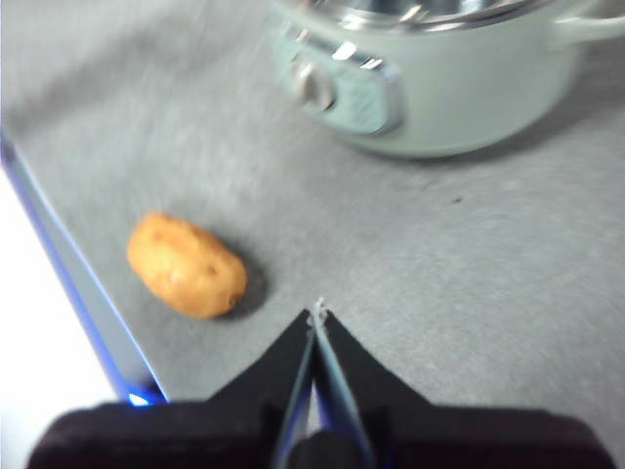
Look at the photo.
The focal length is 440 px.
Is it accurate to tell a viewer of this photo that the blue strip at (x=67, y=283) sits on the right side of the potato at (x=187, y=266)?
no
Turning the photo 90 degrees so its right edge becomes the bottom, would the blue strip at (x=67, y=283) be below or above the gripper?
above
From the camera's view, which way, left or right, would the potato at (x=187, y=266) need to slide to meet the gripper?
right
